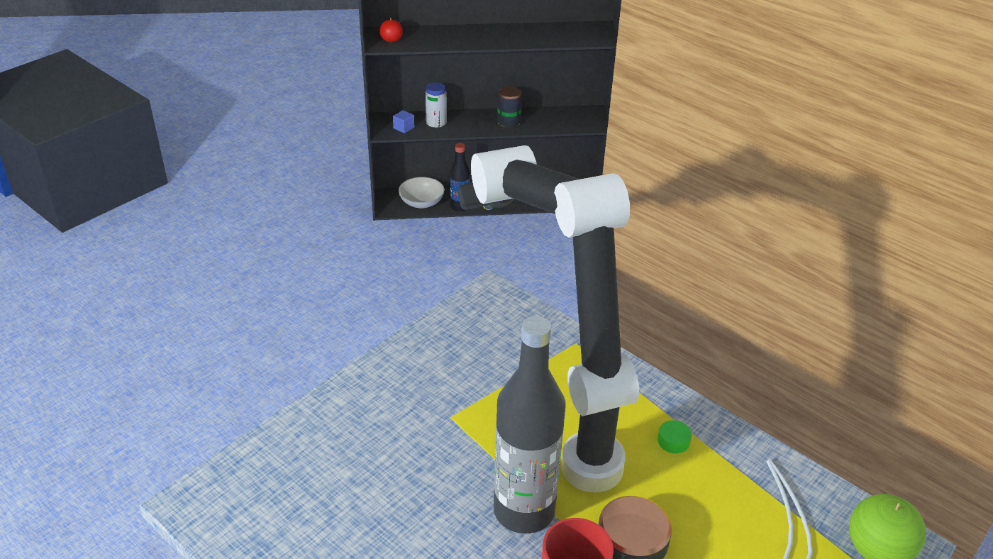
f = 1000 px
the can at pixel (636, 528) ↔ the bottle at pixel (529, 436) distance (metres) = 0.19
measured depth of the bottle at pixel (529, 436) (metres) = 1.08
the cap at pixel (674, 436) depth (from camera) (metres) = 1.29
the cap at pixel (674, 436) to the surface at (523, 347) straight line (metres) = 0.35
